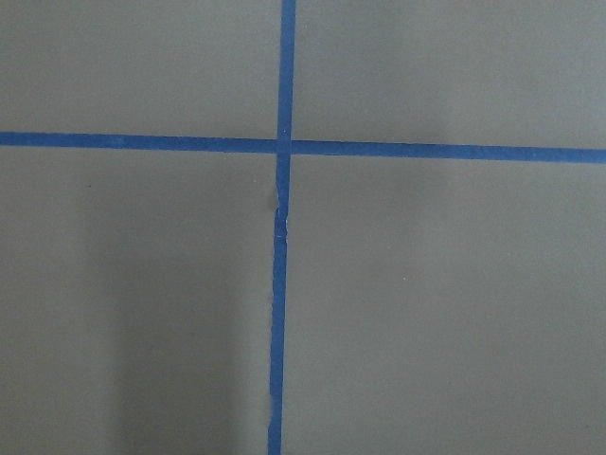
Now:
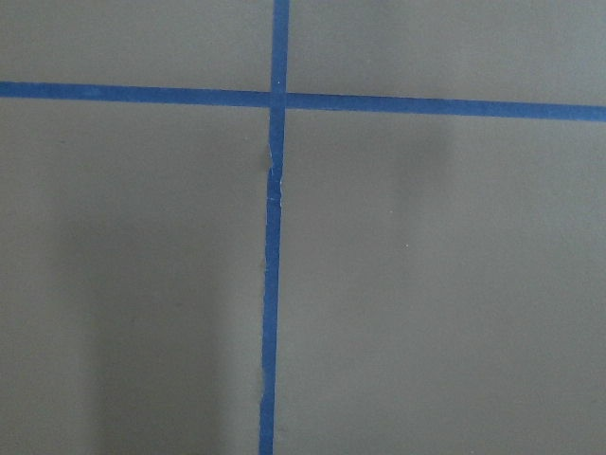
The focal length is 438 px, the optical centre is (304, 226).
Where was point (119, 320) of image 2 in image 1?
[138, 349]
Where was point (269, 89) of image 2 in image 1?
[276, 137]
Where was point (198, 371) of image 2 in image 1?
[210, 396]
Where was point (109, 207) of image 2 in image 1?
[130, 244]
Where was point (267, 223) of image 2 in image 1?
[274, 258]
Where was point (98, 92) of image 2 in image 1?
[121, 141]
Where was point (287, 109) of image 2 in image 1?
[292, 155]
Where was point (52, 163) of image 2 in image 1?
[79, 205]
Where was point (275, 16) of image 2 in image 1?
[281, 72]
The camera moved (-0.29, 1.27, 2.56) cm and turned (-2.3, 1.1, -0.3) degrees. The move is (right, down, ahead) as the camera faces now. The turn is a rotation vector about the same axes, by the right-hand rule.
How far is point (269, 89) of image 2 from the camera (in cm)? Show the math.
Match in image 1: (276, 137)
Lens distortion: small
With the camera's turn undone = (276, 137) rotated by (2.3, -1.1, 0.3) degrees = (268, 118)
Shift in y = 118 − 89 = 29 px
Pixels from centre = 118 − 226 = -108 px
Depth = (focal length × move down − pixels from centre × move ahead) ÷ shift = (438 × 1.27 − (-108) × 2.56) ÷ 29 = (556.26 − (-276.48)) ÷ 29 = 832.74 ÷ 29 = 28.7 cm
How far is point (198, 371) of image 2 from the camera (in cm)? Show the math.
Match in image 1: (210, 396)
Lens distortion: small
With the camera's turn undone = (210, 396) rotated by (2.3, -1.1, 0.3) degrees = (202, 376)
Shift in y = 376 − 371 = 5 px, too small to triangulate
Depth by eye ≈ 30.3 cm
